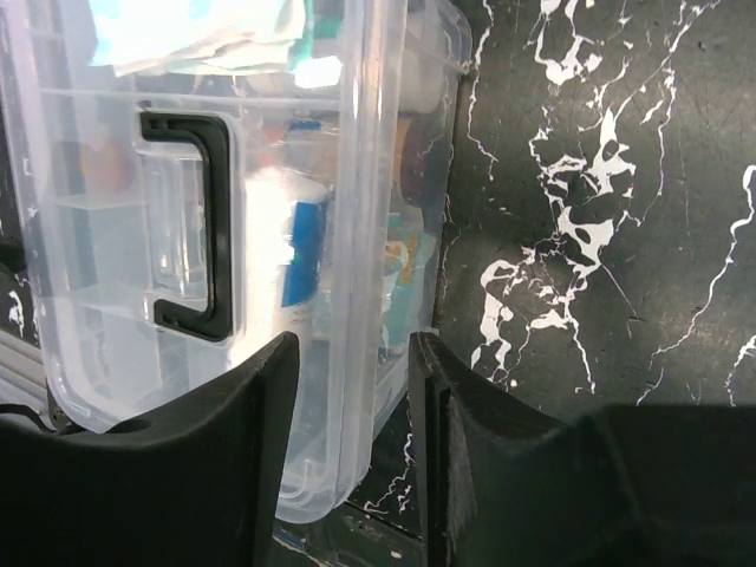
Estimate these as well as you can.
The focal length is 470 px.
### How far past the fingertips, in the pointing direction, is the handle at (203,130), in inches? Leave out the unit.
2.2

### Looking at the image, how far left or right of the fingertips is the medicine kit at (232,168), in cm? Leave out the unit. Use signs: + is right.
-4.1

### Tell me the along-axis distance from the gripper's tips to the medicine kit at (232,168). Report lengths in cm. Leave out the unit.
4.9

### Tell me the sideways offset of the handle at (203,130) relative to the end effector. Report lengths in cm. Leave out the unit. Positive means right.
-4.9

